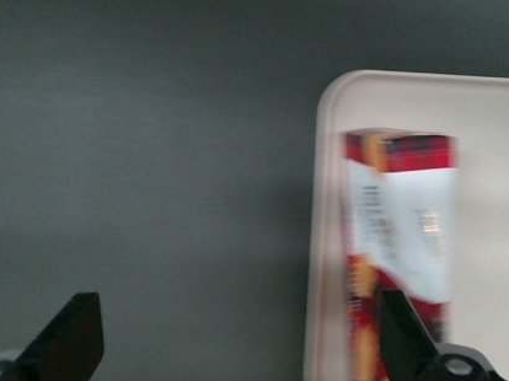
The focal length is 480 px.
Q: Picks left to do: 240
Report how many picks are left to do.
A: 240 picks
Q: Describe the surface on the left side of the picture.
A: a plain dark grey surface
Q: What is the distance that the fingertips are from the box @ x=401, y=235?
A: 125 mm.
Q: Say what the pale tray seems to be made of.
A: It seems to be made of smooth plastic.
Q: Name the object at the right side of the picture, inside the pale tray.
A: a red and white box
